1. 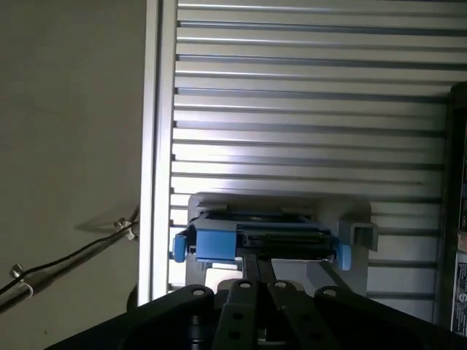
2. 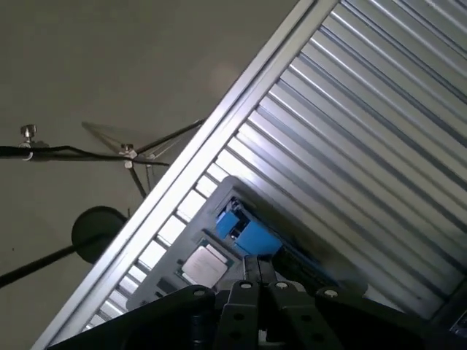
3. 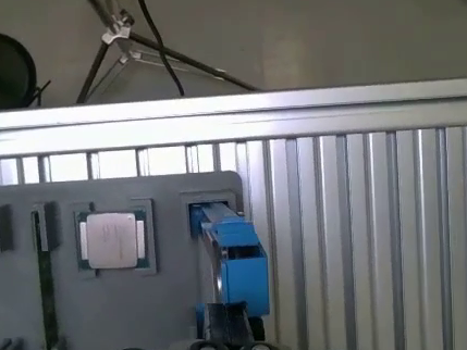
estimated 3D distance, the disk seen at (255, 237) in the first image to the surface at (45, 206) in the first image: 125.3 centimeters
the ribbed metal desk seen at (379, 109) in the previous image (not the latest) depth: 34.2 centimeters
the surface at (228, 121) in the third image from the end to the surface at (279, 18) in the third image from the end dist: 13.8 centimeters
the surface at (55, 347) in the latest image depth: 31.2 centimeters
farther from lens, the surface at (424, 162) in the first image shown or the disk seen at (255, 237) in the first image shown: The surface at (424, 162) in the first image shown
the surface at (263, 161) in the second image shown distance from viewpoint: 34.5 centimeters
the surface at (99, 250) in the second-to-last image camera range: 108.8 centimeters
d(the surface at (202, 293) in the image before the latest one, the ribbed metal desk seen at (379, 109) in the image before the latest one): 32.4 centimeters
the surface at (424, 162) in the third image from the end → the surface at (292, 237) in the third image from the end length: 24.7 centimeters
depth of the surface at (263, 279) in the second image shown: 13.4 centimeters
